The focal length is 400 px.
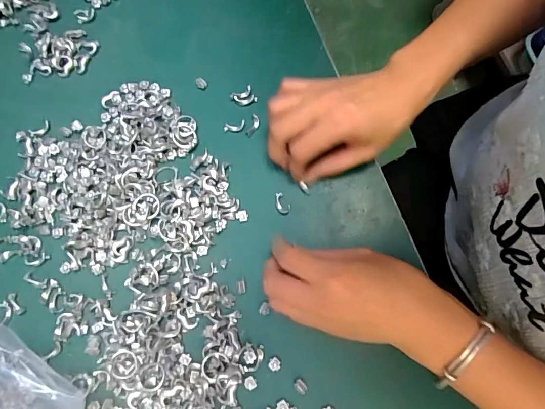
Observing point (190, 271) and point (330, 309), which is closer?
point (330, 309)

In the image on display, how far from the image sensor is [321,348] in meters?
0.32

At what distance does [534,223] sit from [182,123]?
0.28 meters

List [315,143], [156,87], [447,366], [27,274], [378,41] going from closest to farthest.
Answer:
[447,366], [315,143], [27,274], [156,87], [378,41]

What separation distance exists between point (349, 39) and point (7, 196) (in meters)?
1.20

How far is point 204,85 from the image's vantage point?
1.224 feet

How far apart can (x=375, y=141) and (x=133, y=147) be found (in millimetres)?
210

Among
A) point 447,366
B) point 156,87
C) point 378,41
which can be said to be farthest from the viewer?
point 378,41

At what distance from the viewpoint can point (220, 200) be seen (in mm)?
345

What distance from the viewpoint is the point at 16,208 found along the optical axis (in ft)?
1.16

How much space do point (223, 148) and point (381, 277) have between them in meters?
0.18

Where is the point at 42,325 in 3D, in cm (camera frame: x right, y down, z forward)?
(-18.6, 9.8, 32.8)

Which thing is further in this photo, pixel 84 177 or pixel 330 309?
pixel 84 177

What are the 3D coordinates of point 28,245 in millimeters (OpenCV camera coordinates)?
(-208, 35, 346)

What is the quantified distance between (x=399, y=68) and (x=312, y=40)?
105 mm

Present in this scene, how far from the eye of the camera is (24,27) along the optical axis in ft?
1.31

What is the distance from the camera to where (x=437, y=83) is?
0.31 m

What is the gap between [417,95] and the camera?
12.28 inches

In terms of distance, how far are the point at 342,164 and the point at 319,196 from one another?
35mm

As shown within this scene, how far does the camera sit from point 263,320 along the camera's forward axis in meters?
0.32

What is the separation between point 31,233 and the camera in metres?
0.35

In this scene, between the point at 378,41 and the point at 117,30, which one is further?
the point at 378,41

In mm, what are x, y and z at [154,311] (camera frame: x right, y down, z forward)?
(-94, 85, 321)
